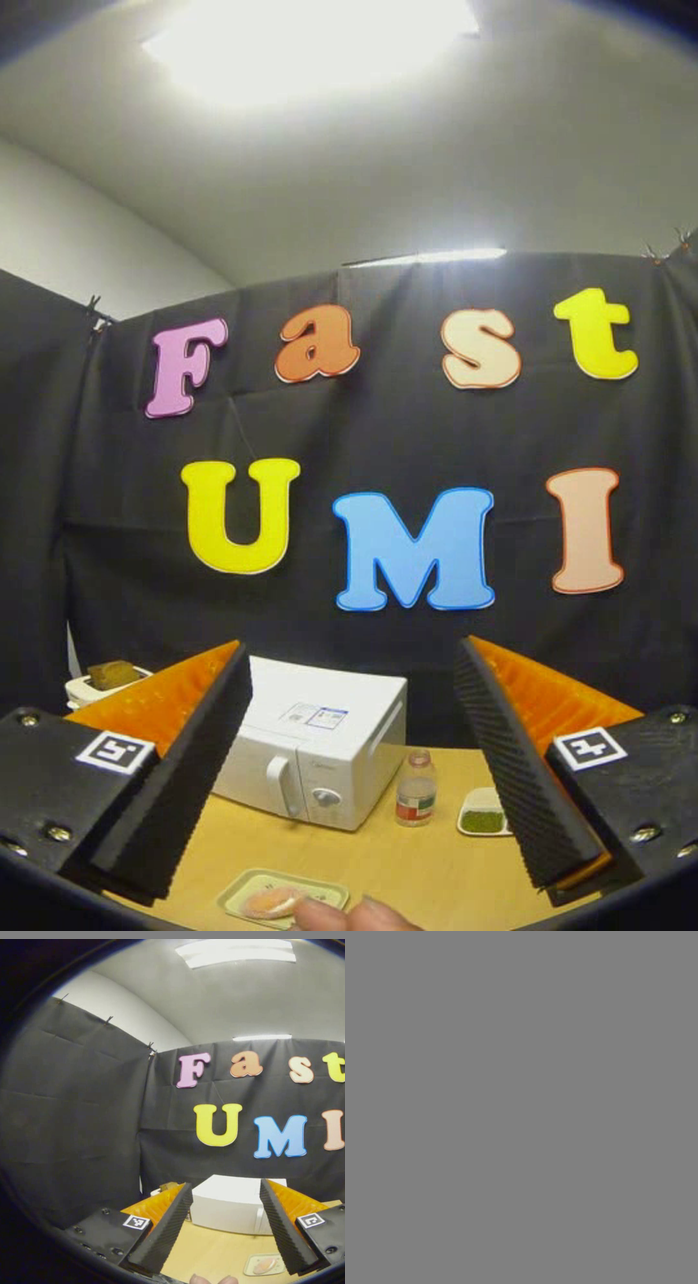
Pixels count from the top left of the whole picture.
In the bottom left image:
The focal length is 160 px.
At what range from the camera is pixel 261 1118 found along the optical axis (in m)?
0.91

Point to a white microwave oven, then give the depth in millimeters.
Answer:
(229, 1202), 503 millimeters

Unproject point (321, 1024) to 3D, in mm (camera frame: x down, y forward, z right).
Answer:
(-2026, 1357, 2564)

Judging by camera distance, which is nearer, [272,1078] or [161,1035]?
[272,1078]

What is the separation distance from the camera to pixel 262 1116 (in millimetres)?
908

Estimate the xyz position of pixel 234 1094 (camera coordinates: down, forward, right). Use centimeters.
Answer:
(-15.0, 105.4, 44.8)

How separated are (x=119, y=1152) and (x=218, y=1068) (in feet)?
3.60

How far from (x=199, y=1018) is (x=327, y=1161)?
3.48 metres

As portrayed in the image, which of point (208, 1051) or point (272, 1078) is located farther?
point (208, 1051)

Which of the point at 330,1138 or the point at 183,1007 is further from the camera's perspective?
the point at 183,1007

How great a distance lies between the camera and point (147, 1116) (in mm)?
1380

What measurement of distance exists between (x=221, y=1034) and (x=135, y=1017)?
6.623ft

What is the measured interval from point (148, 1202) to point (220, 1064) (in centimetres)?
126.3

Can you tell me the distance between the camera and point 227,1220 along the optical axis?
1.649ft

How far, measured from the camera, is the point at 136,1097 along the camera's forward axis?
4.497 feet

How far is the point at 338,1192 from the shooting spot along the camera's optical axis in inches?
16.61

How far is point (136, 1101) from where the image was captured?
4.471 ft

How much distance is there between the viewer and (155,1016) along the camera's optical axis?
2.71 m
